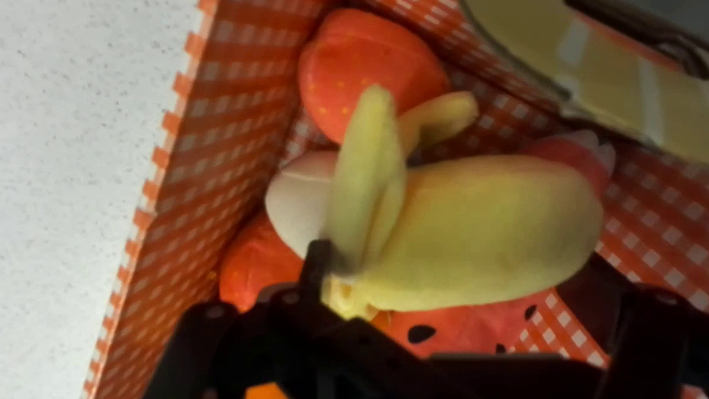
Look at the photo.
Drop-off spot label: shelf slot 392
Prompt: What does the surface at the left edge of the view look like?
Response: It is a pale, whitish surface with small dark speckles.

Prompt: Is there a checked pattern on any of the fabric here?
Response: Yes, there is.

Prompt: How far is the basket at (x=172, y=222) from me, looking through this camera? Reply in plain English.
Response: The basket at (x=172, y=222) sits about 14.0 cm away.

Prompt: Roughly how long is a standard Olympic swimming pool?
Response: An Olympic swimming pool is 50 metres long.

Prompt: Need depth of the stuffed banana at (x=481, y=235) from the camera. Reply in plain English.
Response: That's 12.9 cm.

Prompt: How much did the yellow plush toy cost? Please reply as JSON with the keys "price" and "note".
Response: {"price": null, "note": "The photo can't show what it cost."}

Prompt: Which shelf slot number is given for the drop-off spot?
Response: Slot 392

